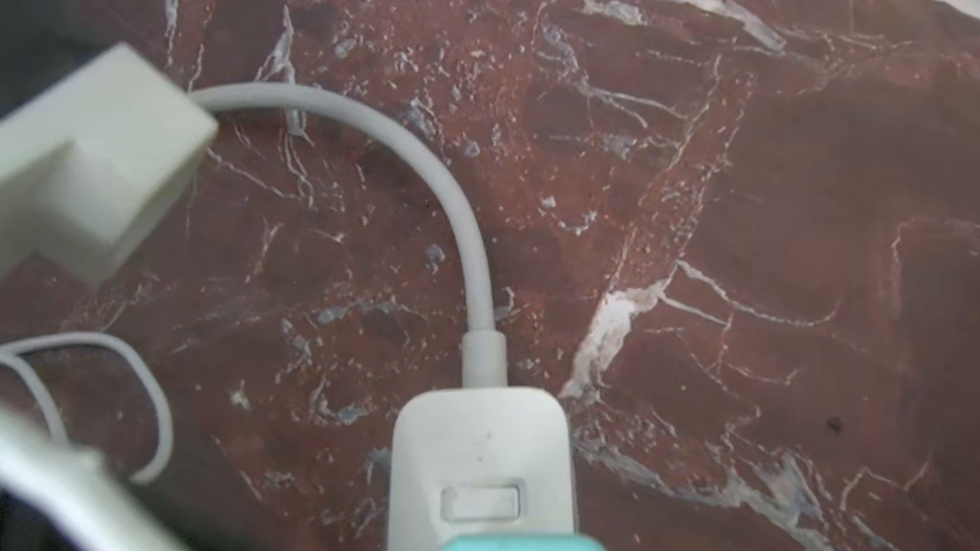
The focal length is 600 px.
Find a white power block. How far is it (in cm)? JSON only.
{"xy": [485, 475], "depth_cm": 12.6}
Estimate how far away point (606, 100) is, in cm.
19.6
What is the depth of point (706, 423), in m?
0.159
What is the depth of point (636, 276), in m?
0.174
